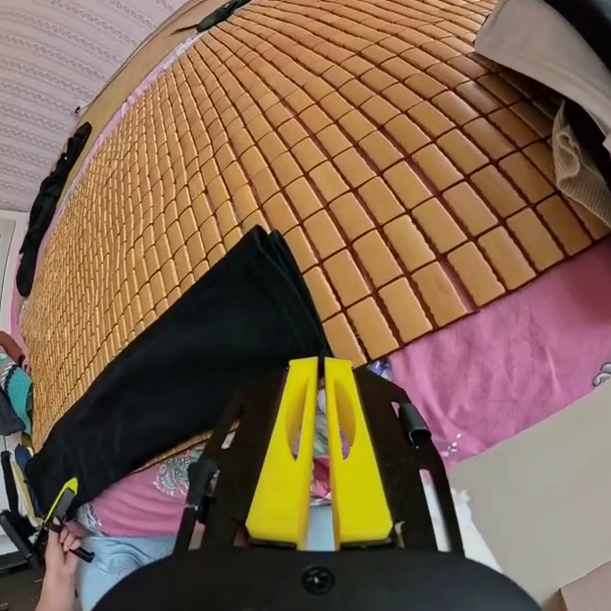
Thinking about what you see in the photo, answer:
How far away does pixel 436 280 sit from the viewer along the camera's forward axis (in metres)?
0.150

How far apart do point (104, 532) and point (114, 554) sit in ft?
0.289

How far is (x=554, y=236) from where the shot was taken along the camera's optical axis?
0.120 metres

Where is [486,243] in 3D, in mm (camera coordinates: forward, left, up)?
(140, -101, 40)

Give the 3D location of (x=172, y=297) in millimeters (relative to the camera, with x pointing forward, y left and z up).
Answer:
(262, 131, 12)

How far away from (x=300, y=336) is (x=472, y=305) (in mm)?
108

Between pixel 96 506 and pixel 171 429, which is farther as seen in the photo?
pixel 96 506

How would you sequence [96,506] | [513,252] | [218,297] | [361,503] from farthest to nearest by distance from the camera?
[96,506], [218,297], [513,252], [361,503]

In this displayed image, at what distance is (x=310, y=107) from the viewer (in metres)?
0.223

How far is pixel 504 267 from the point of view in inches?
5.24

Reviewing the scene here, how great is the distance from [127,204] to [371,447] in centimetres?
45.7

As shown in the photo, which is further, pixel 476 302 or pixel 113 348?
pixel 113 348

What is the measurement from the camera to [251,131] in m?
0.251

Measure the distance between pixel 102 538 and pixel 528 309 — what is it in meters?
0.797

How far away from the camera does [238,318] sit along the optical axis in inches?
8.10

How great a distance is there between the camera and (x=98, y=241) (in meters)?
0.415

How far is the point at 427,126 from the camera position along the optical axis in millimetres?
168

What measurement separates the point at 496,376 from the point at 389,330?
0.067 m

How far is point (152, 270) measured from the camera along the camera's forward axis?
0.944ft

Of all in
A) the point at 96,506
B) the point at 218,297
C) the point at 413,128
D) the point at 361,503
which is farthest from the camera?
the point at 96,506

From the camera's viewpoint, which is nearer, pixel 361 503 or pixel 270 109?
pixel 361 503

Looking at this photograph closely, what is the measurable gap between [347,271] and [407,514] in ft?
0.475

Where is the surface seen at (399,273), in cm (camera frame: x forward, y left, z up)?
(16.1, -5.5, 2.0)
